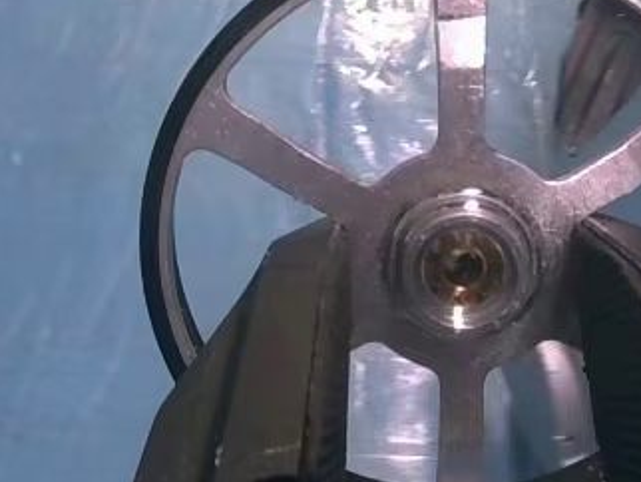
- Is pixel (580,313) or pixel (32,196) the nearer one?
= pixel (580,313)
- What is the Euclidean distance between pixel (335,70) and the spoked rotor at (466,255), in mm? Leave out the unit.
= 311
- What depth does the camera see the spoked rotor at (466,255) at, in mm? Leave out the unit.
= 94
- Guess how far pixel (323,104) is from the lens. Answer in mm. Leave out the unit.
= 380
